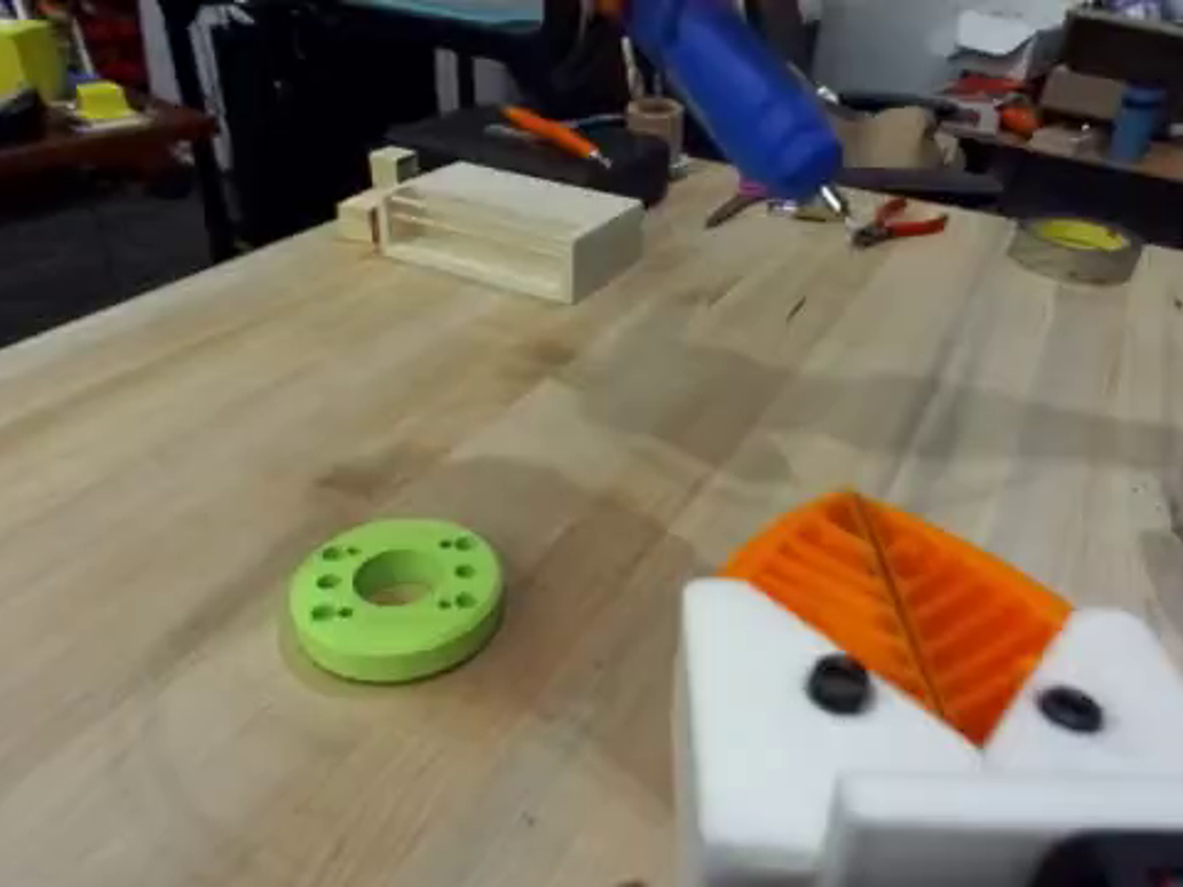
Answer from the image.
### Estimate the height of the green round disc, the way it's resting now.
2.1 cm

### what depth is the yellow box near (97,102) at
142.1 cm

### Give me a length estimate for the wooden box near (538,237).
21.1 cm

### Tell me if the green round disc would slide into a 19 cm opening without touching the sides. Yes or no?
yes

